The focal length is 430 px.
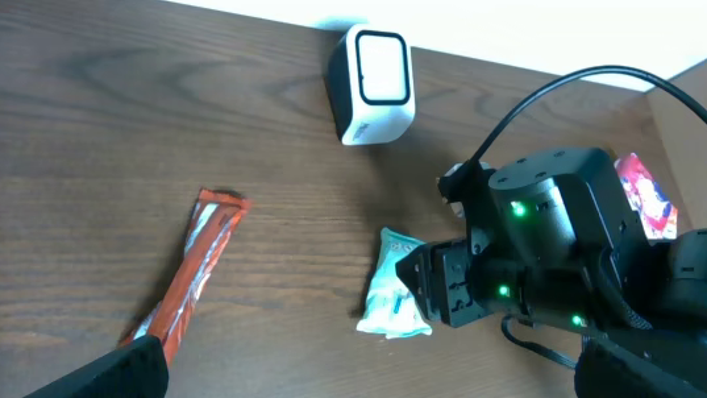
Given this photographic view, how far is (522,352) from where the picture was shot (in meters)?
0.562

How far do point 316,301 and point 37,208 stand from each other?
0.265m

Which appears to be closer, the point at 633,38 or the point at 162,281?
the point at 162,281

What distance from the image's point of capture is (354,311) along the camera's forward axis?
47.3cm

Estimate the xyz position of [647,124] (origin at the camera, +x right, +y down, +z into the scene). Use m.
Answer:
(0.651, -0.165, 0.919)

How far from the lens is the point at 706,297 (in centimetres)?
20.4

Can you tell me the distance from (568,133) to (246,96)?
581 mm

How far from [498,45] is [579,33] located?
0.138 metres

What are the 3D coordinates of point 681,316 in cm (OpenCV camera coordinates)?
(16.8, 6.1, 20.9)

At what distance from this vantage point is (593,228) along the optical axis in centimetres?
23.4

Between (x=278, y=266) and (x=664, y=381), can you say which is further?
(x=278, y=266)

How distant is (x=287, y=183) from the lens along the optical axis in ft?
1.590

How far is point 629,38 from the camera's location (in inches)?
28.33

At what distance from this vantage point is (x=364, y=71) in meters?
0.484

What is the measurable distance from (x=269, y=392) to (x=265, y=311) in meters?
0.076

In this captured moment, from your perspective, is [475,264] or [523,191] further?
[475,264]

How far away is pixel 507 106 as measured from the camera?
709 mm

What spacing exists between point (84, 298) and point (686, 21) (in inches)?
36.57

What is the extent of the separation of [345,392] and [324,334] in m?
0.063

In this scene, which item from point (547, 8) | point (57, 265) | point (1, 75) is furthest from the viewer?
point (547, 8)

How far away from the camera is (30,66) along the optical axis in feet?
1.329

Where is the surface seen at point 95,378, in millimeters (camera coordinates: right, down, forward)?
(-44, 31, 73)

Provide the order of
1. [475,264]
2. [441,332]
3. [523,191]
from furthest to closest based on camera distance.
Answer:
[441,332] → [475,264] → [523,191]
